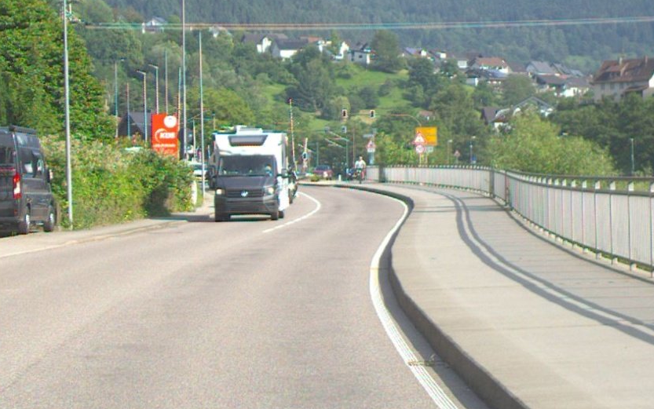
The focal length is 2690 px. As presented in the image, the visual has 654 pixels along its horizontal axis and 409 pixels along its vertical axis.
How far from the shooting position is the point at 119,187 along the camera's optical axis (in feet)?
243

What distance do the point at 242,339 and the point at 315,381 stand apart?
209 inches

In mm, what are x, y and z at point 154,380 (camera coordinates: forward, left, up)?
(20179, 1300, -1314)

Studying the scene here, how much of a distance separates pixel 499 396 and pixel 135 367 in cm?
378

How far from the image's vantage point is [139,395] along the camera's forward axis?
1897cm

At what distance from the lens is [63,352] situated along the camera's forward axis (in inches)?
919

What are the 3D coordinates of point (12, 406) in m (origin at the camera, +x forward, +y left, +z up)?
(18.05, 2.12, -1.35)

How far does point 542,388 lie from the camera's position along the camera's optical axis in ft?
57.2

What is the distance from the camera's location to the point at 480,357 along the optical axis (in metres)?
21.2

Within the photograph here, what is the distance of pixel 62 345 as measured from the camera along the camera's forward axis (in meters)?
24.5

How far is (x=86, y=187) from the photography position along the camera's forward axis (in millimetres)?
68899

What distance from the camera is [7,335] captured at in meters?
25.8

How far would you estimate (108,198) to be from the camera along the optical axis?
7242 cm

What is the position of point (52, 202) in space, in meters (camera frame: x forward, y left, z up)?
(63.14, 6.47, 0.03)
